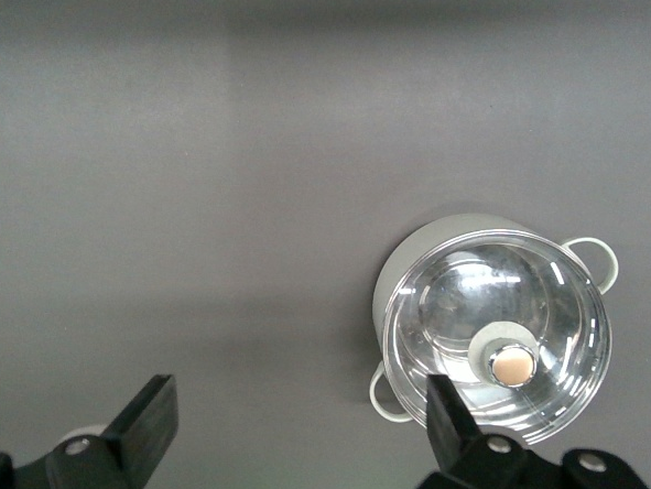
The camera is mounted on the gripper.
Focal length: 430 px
what is the distance from camera to the point at 256,354 minus the distance to the point at 596,372
Use mm.
Answer:
159 millimeters
The point at 69,15 and the point at 382,344: which is further from the camera?
Answer:
the point at 69,15
Estimate the camera's range to the point at 150,6. Use mm.
Answer:
539 millimeters
How far off is the point at 622,302 from whoever took this picture (mm)?
Answer:
573 millimeters
I'd like to know the distance between the point at 84,259 and the point at 596,372. Use mm.
Answer:
660 millimeters
how far is it the point at 150,6 to the point at 622,302
Use mm.
Answer:
736 millimeters
Give the depth of the point at 84,259 relative to the camera. Use mm.
Answer:
601 millimeters
